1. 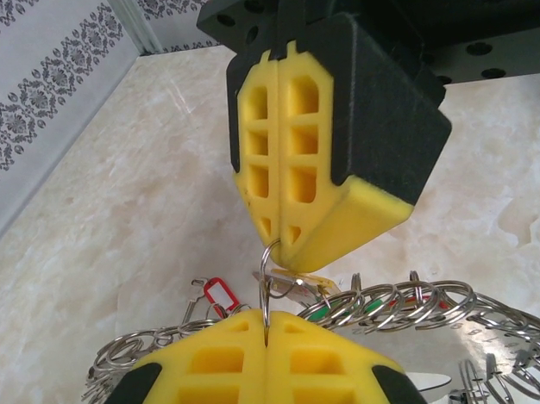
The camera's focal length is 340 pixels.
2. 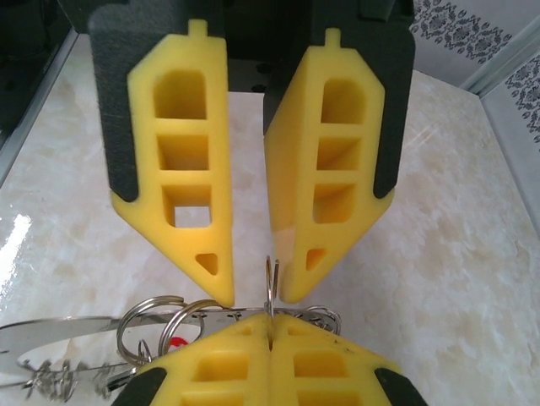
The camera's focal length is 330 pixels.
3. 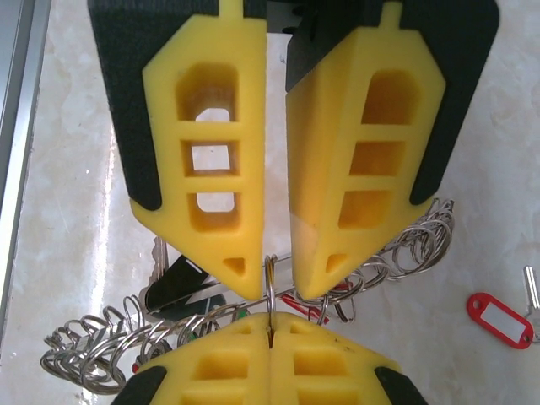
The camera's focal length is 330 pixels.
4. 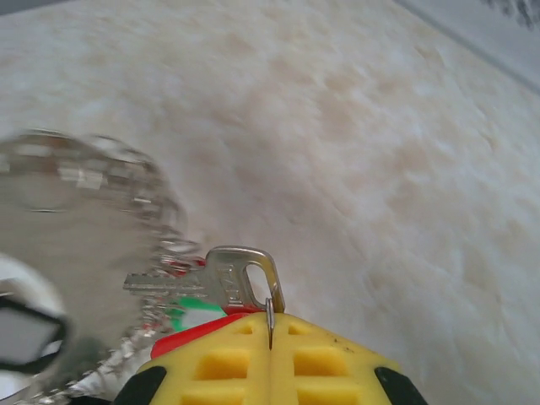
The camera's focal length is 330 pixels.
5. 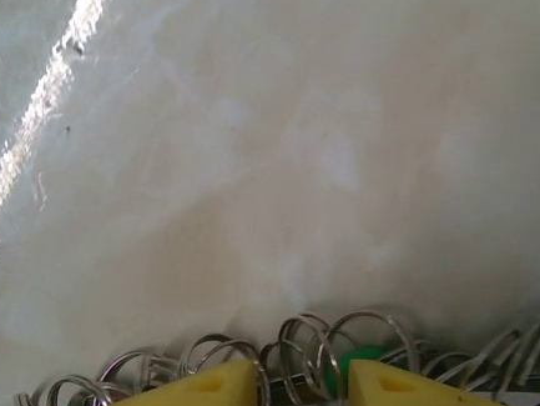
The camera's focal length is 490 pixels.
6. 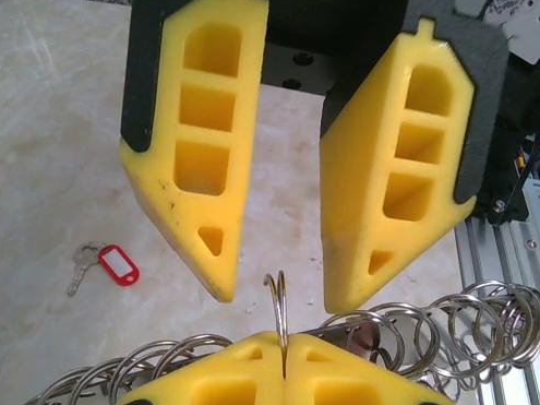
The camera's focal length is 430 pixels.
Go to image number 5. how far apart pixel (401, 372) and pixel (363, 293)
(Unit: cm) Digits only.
3.1
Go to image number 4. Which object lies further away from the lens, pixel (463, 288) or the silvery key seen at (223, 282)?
pixel (463, 288)
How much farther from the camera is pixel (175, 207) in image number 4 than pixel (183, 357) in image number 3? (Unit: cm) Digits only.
23.5
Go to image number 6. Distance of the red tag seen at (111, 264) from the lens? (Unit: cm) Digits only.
39.8
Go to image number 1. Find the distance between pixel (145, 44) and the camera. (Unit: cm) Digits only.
76.0
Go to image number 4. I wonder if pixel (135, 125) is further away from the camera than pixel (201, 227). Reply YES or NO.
YES
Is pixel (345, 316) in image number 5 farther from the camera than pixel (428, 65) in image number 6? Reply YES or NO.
YES
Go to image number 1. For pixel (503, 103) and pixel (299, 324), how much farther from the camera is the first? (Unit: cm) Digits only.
29.2
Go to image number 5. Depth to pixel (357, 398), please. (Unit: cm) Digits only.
8.0
